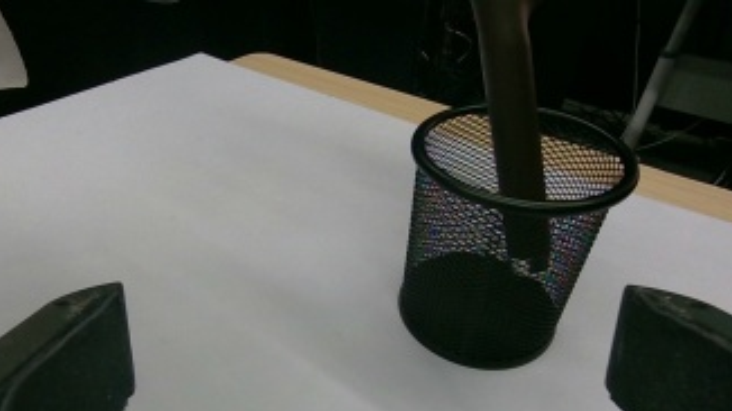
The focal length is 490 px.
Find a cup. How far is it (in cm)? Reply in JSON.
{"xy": [506, 263], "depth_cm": 19.6}
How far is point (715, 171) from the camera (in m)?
1.61
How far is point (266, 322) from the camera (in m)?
0.26
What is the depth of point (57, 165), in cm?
38.7
